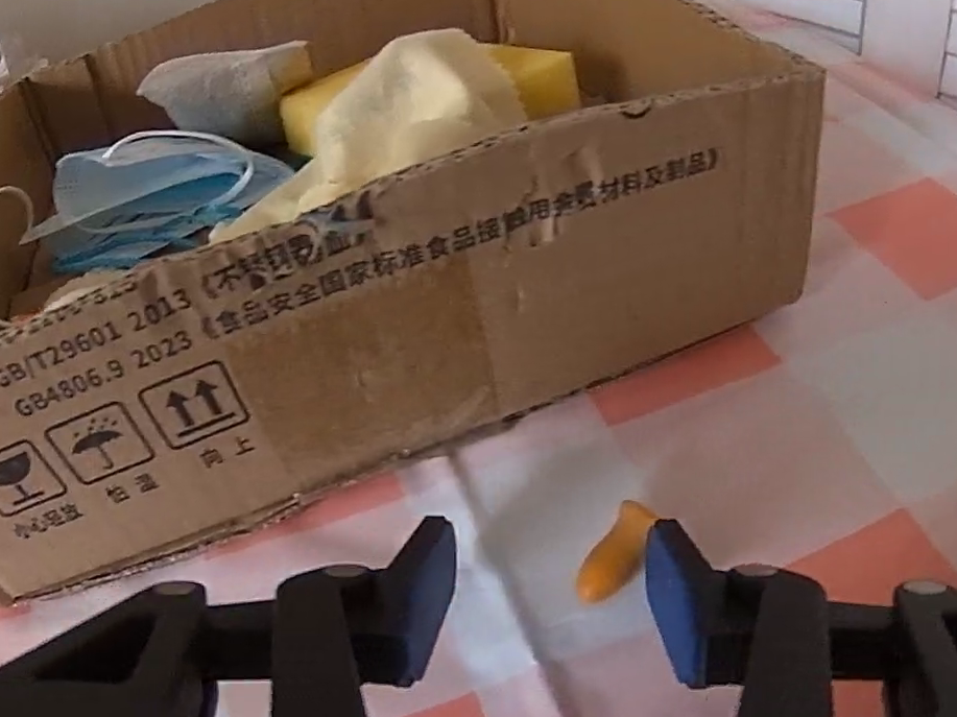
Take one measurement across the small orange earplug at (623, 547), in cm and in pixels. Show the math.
Physical span ≈ 2.6 cm
Edges: (584, 604), (650, 508)
Span in pixels = √((650 - 584)² + (604 - 508)²) = 116 px
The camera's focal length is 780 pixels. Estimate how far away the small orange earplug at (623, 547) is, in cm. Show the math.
Distance from the camera = focal length × physical span / span in pixels = 780 × 2.6 / 116 = 17.5 cm
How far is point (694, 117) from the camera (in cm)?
16.3
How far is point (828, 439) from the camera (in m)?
0.193
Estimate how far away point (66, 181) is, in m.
0.234
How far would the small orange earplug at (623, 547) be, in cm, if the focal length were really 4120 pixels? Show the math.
Distance from the camera = focal length × physical span / span in pixels = 4120 × 2.6 / 116 = 92.3 cm
